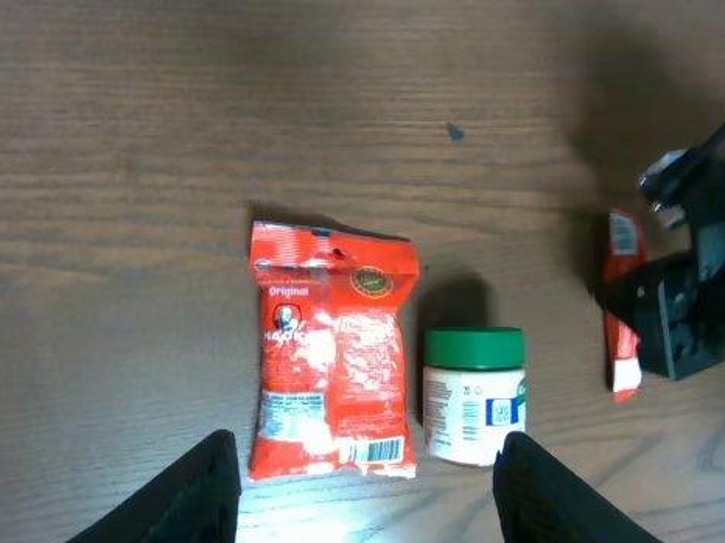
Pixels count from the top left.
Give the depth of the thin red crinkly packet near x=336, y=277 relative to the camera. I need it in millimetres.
approximately 328 mm
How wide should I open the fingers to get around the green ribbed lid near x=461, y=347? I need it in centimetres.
approximately 2.5 cm
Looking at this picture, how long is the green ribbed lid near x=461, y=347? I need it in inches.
approximately 2.5 in
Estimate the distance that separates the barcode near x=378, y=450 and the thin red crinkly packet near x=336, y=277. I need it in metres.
approximately 0.116 m
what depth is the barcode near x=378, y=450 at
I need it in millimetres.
approximately 329 mm
